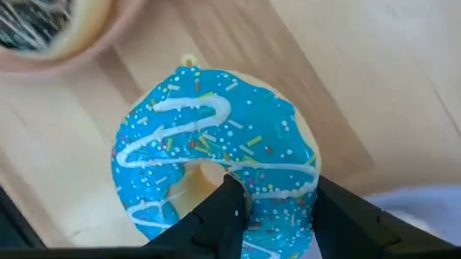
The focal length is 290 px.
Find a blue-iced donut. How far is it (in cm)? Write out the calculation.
Position in the image: (205, 153)
Endpoints: (120, 125), (313, 204)
Apparent span = √((313 − 120)² + (204 − 125)²) = 209 px
Physical span ≈ 7.0 cm
Distance from the camera = focal length × physical span ÷ apparent span = 290 × 7.0 ÷ 209 = 9.7 cm
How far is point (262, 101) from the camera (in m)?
0.089
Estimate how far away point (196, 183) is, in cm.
11.1
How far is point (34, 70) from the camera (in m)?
0.160
